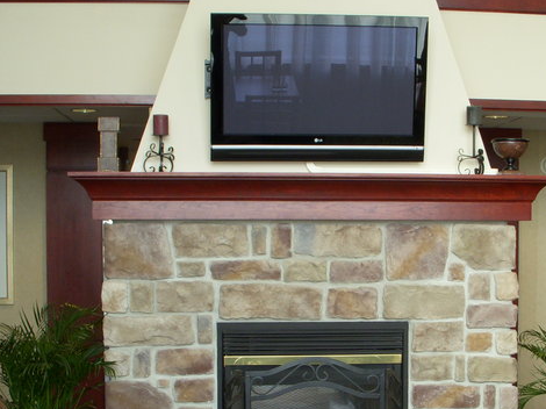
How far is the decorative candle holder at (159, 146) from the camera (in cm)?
518.2
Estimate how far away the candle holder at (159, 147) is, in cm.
518.2
